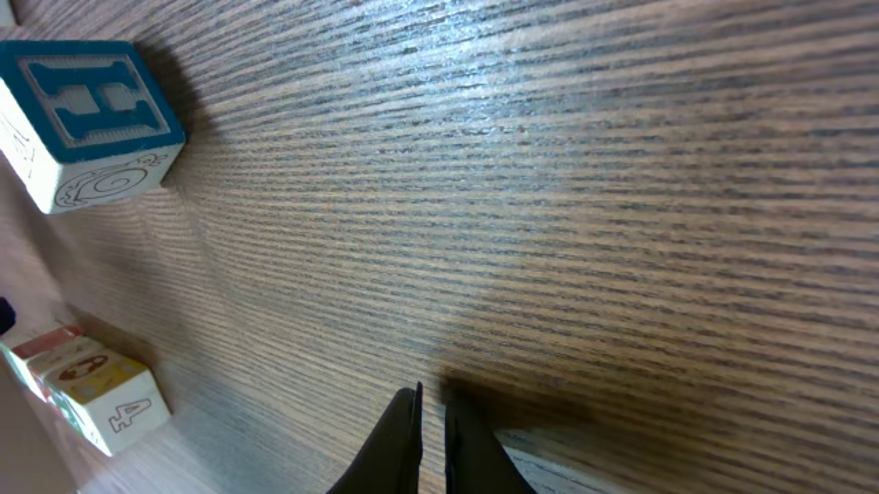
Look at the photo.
How far do the arm's fingertips sit from the blue-faced cube?
=> 9.9 cm
